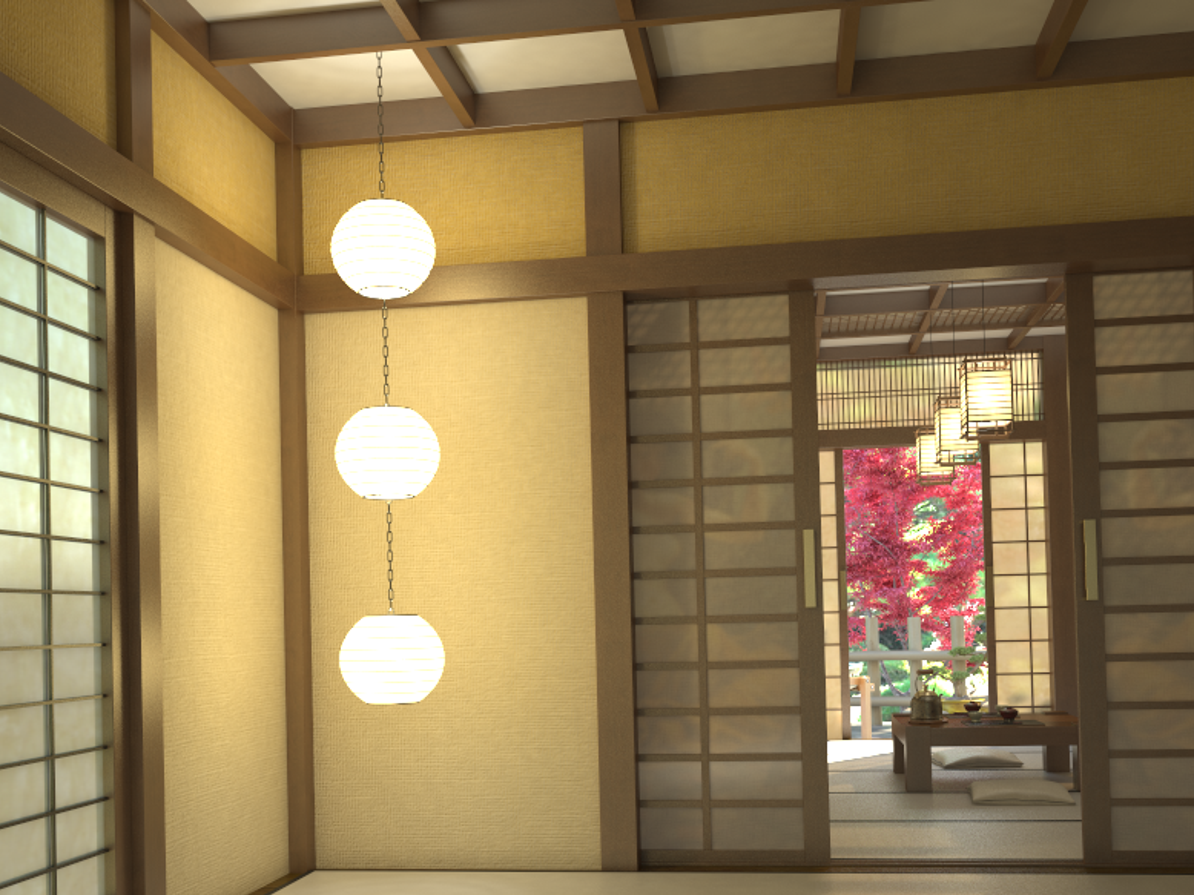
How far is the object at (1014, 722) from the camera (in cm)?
739.1
